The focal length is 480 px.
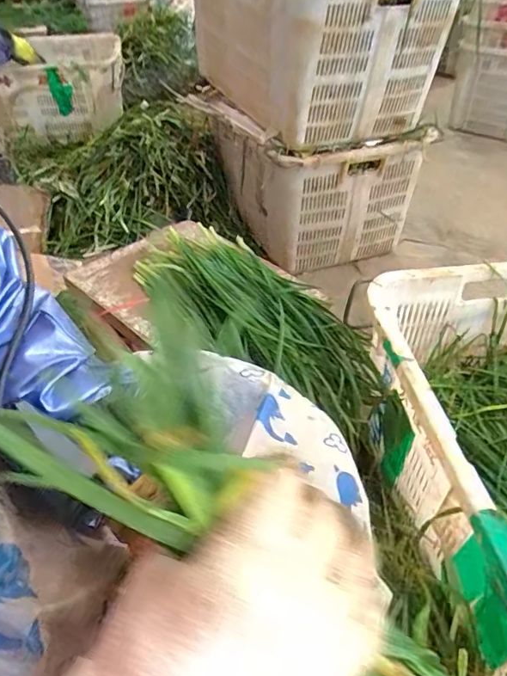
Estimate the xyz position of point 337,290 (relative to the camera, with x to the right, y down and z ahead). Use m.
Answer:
(0.236, -0.134, 1.362)

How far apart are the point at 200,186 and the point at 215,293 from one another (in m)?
0.737

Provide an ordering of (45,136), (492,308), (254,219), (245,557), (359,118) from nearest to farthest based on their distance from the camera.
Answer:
(245,557) → (492,308) → (359,118) → (254,219) → (45,136)

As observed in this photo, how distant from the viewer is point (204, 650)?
172 mm

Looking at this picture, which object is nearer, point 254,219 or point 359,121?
point 359,121

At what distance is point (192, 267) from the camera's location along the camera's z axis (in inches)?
33.78

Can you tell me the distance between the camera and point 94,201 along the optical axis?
1.397 meters

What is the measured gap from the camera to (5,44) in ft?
5.307

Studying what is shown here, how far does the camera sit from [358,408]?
0.728m

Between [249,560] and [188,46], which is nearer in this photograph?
[249,560]

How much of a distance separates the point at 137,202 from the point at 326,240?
587 mm

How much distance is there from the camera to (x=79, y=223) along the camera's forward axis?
1.404m

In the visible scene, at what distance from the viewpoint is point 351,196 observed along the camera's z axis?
1204 millimetres

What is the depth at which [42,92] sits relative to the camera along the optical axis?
176.0 cm

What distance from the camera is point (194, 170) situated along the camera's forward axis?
1.423 metres

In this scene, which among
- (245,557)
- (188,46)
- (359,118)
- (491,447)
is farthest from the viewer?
(188,46)

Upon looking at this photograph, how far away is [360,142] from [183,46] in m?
1.354

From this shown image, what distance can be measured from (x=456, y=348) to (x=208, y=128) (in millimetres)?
1028

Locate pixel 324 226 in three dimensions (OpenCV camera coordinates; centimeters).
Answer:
(17.9, -28.1, 122.4)

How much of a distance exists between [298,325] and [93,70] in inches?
59.88

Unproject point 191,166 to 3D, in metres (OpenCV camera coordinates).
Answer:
(-0.182, -0.502, 1.424)

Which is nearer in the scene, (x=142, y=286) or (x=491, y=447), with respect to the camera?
(x=491, y=447)

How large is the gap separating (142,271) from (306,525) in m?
0.775
